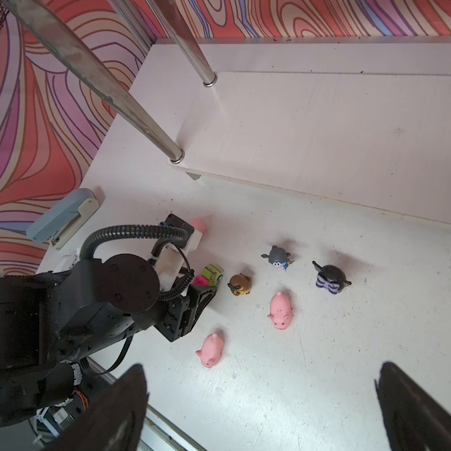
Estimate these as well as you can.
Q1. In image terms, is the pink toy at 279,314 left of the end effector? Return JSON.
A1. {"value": false}

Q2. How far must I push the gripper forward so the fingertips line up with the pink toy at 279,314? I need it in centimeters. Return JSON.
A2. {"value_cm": 22.4}

